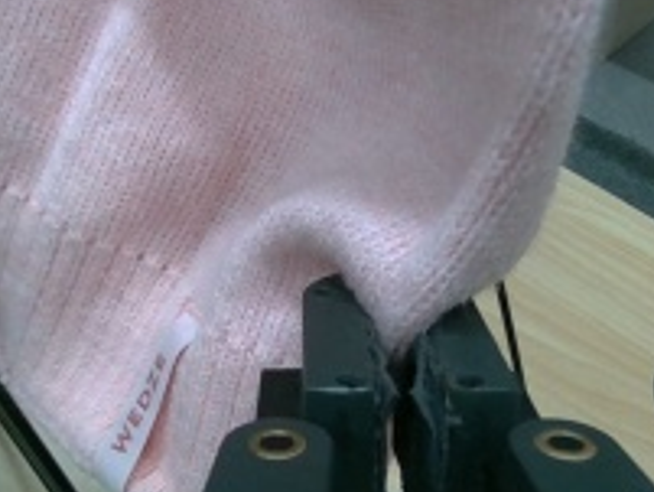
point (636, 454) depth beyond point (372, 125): 7.2 in
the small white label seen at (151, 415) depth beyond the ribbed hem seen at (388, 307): 2.8 in
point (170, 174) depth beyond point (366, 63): 1.9 in
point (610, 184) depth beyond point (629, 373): 37.1 in
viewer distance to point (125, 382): 6.6 in
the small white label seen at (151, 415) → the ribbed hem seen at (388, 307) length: 3.6 in
